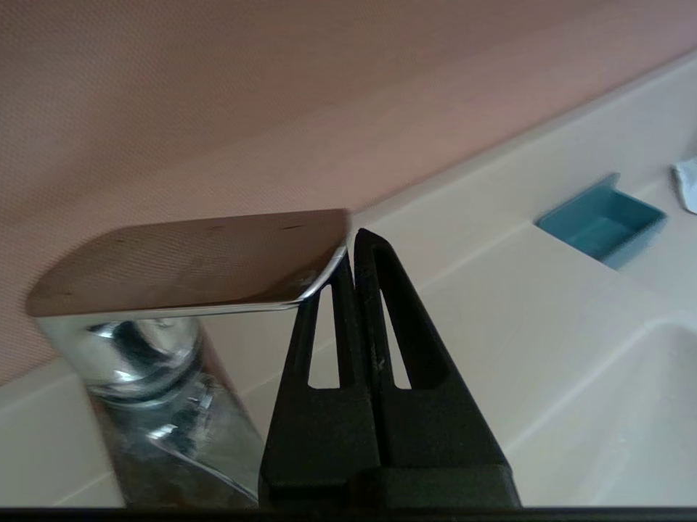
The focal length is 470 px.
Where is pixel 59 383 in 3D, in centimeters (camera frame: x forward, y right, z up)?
(23.3, -15.2, -6.5)

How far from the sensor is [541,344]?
1.019 feet

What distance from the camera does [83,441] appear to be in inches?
9.92

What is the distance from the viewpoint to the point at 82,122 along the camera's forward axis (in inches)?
7.48

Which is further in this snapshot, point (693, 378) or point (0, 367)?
point (693, 378)

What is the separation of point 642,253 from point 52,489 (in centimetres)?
49.0

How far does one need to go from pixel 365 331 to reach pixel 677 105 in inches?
19.58

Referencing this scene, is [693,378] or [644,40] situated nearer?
[693,378]

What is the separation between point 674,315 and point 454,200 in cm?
15.8

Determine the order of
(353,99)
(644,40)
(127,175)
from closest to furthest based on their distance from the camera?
(127,175) → (353,99) → (644,40)

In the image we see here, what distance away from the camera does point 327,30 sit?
236 mm

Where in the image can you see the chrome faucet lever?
(191, 264)

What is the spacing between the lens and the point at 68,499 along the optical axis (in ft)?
0.85

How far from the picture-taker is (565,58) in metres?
0.36

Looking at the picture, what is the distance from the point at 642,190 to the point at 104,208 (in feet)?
1.67

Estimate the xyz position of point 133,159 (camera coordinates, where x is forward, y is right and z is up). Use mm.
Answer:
(210, -100, 47)

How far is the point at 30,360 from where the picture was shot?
22.8 centimetres

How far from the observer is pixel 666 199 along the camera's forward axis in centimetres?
49.9
